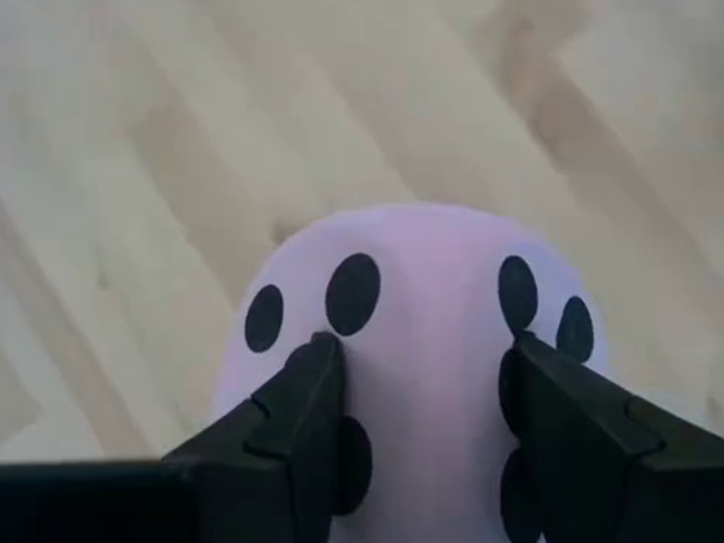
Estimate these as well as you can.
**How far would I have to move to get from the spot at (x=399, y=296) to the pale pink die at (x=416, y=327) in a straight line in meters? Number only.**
0.007

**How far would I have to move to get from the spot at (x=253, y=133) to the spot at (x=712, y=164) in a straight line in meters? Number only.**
0.320

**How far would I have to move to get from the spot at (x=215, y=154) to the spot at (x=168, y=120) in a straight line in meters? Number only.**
0.042

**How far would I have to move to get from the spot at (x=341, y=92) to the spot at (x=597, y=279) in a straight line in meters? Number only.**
0.217

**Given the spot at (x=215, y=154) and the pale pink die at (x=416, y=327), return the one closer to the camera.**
pale pink die at (x=416, y=327)

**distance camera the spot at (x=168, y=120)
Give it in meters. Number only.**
0.357

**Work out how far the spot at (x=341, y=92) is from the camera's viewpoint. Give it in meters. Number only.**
0.355

